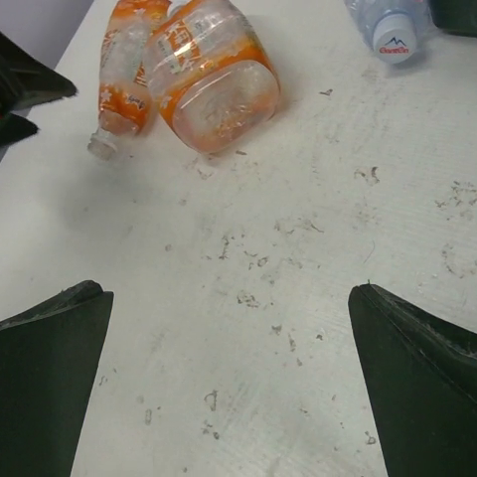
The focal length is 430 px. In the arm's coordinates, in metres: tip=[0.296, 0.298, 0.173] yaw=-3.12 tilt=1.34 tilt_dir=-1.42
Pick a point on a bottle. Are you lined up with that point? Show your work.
Bottle: at (213, 79)
Where the gripper would land, going straight down: (354, 360)
Gap right in the picture ~ -0.069 m
Gap up in the picture ~ 0.216 m
Picture right, in the arm's axes = (cos(yaw), sin(yaw)) = (cos(-3.12), sin(-3.12)) = (-1.000, -0.022)
Picture up, in the arm's axes = (-sin(yaw), cos(yaw)) = (0.022, -1.000)
Move = gap right * picture right + gap up * picture up = -0.069 * (-1.000, -0.022) + 0.216 * (0.022, -1.000) = (0.074, -0.214) m
New position = tip + move = (0.296, 0.298) + (0.074, -0.214) = (0.370, 0.084) m
Length of the move = sqrt(0.074**2 + (-0.214)**2) = 0.226 m
Lined up (within 0.02 m)? 0.226 >= 0.02, so no
